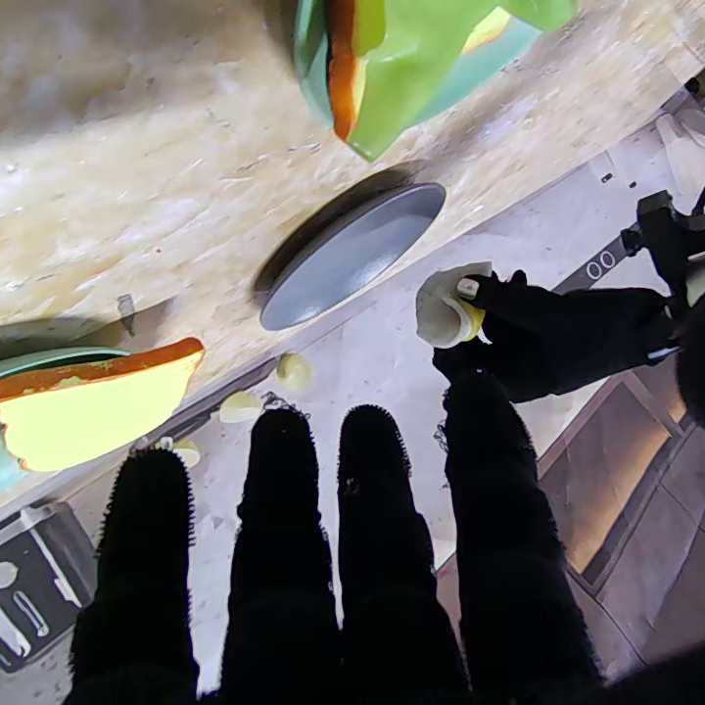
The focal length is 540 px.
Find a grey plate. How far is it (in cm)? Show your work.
Position in the image: (370, 236)
Edge pixels: (260, 319), (440, 185)
Size in pixels = sqrt((440 - 260)^2 + (319 - 185)^2) = 224 px
Actual size: about 16.9 cm
Depth = focal length * actual size / size in pixels = 540 * 16.9 / 224 = 40.7 cm
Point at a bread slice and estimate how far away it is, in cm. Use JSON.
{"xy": [74, 409], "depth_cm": 29.8}
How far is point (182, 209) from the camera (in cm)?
24.4
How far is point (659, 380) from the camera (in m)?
0.828
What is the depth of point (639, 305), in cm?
33.0
